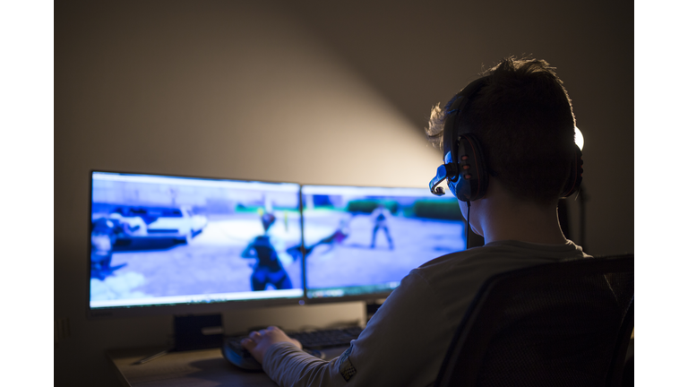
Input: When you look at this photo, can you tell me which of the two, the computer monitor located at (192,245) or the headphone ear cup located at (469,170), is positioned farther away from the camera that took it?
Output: the computer monitor
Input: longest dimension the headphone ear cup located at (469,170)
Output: 100mm
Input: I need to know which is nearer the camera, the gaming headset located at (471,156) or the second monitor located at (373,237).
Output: the gaming headset
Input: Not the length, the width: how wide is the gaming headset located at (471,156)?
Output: 189mm
